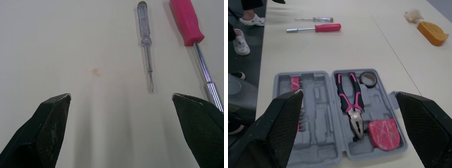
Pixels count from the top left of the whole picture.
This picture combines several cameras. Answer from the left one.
How much more distant than the point at (x=56, y=141) is the pink screwdriver at pixel (x=187, y=23) in cm? Don't use digits.
Eleven centimetres.
How far away does the point at (x=114, y=91) sit from the point where this was shot in cm? Don't use digits.
Seventeen centimetres.
distance from camera to the point at (x=219, y=119) in cm? Don't use digits.
Six centimetres.
Camera distance of the point at (x=176, y=52) in cm? Don't use digits.
Nineteen centimetres.
Estimate the distance between the camera and the point at (x=143, y=41). Measure in cm. Don't use digits.
Nineteen centimetres.
